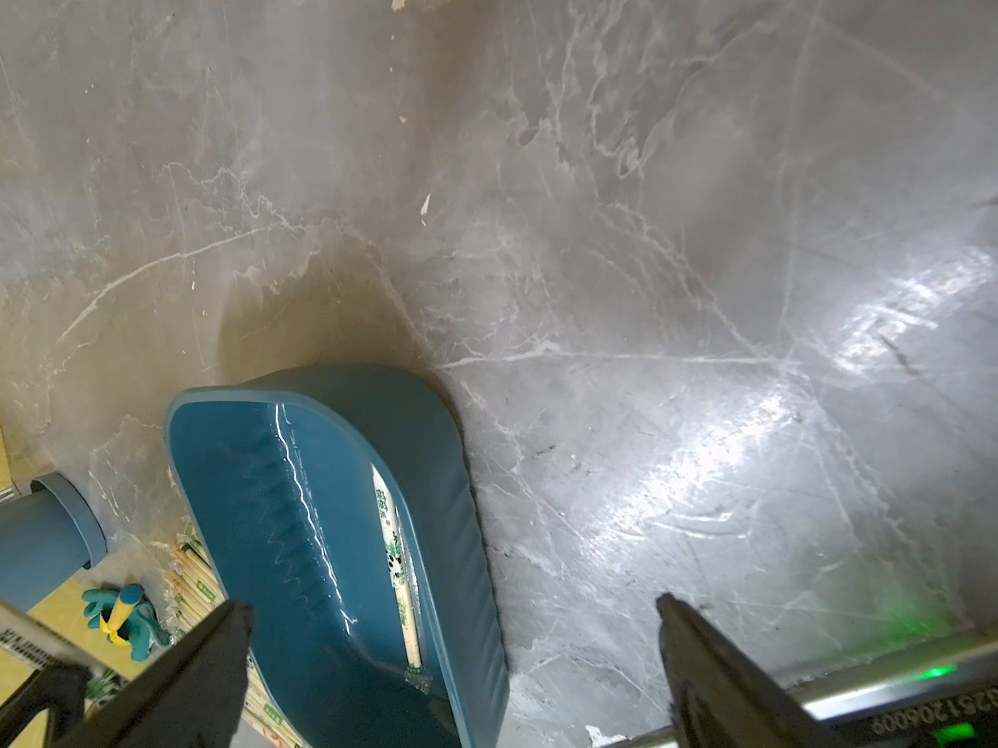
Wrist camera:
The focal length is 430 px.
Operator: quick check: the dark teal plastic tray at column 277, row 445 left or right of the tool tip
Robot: left
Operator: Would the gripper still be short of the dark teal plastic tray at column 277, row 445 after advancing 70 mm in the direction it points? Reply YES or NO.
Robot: YES
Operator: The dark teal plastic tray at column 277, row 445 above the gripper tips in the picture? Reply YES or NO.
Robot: YES
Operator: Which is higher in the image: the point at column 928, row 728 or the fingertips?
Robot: the fingertips
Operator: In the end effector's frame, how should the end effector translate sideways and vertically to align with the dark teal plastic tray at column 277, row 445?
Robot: 106 mm left, 71 mm down
